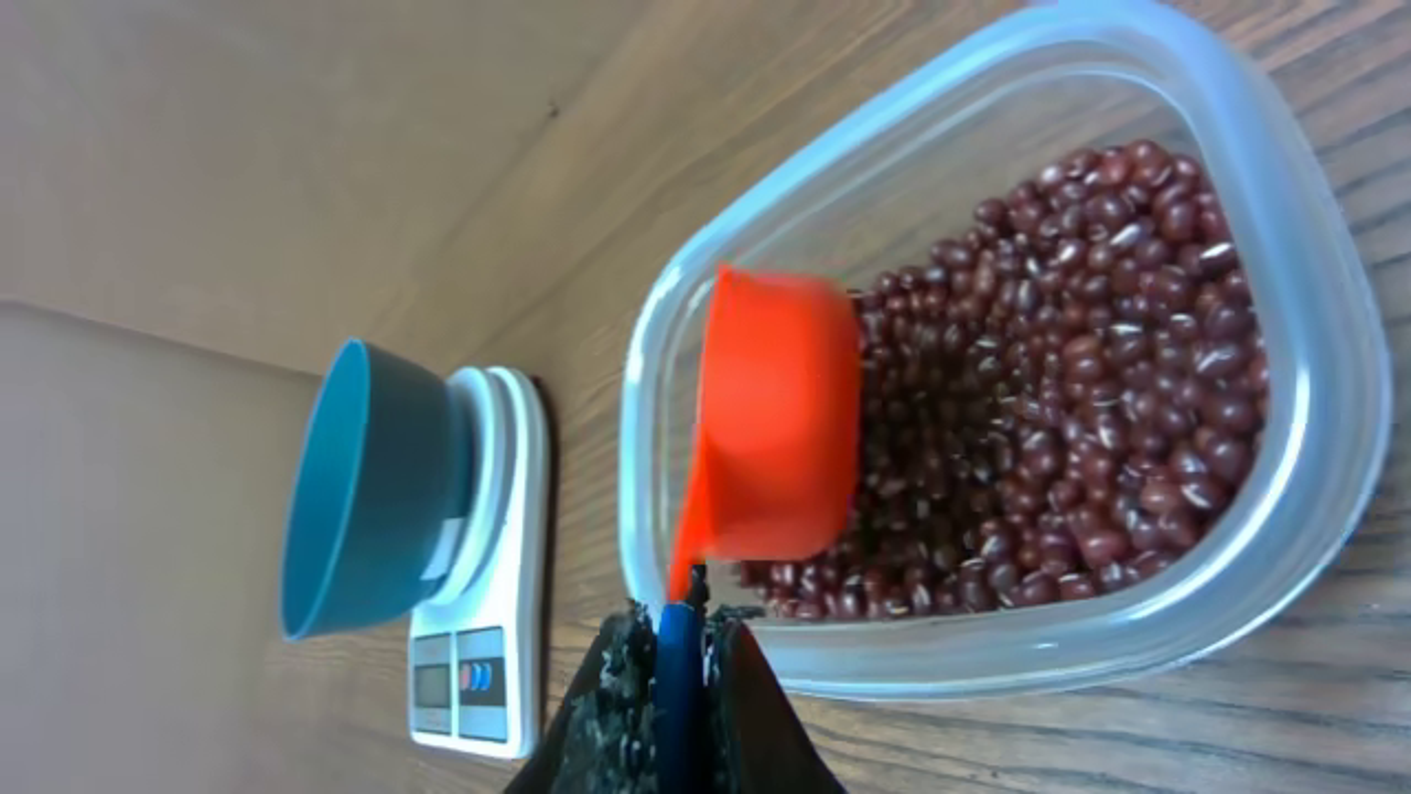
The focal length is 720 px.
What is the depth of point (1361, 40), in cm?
15.0
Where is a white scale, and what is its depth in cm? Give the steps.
Location: (472, 642)
Opposite edges: (472, 752), (485, 368)
Size in the image = √((485 - 472)² + (752 - 368)²) = 384 px
Physical size ≈ 20.8 cm
Distance from the camera = focal length · physical size / size in the image = 720 · 20.8 / 384 = 39.0 cm
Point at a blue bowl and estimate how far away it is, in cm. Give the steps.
Location: (384, 466)
Opposite edges: (352, 629), (409, 362)
Size in the image = √((409 - 352)² + (629 - 362)²) = 273 px
Physical size ≈ 14.2 cm
Distance from the camera = focal length · physical size / size in the image = 720 · 14.2 / 273 = 37.5 cm
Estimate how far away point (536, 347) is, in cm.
46.4
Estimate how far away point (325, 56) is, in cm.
49.2
